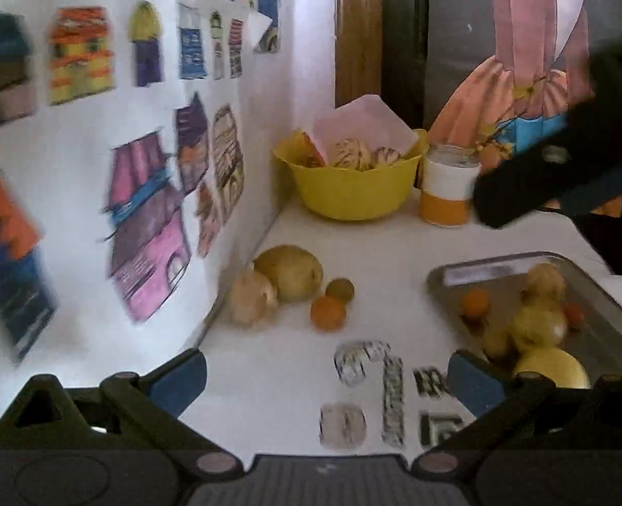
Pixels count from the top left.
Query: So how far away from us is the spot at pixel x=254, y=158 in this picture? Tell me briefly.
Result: The range from the camera to the spot at pixel x=254, y=158 is 42.8 centimetres.
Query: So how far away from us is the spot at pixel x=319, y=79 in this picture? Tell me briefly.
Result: The range from the camera to the spot at pixel x=319, y=79 is 58.4 centimetres.
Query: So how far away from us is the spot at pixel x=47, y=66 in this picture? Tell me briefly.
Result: The range from the camera to the spot at pixel x=47, y=66 is 12.1 centimetres.
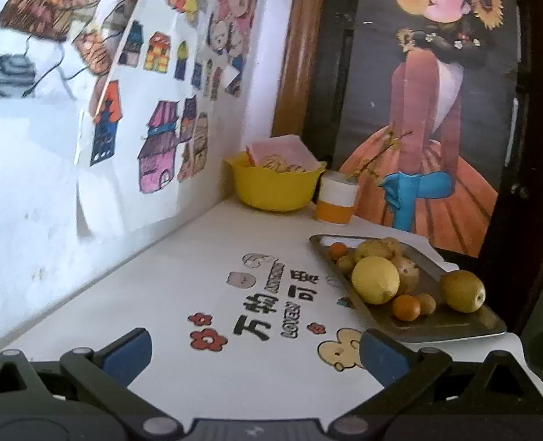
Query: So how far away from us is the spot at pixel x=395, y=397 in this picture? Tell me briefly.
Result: The range from the camera to the spot at pixel x=395, y=397 is 6.4 centimetres.
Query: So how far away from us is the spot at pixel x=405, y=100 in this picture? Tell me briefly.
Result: The range from the camera to the spot at pixel x=405, y=100 is 91.4 centimetres.
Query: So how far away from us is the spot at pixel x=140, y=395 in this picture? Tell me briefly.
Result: The range from the camera to the spot at pixel x=140, y=395 is 17.3 centimetres.
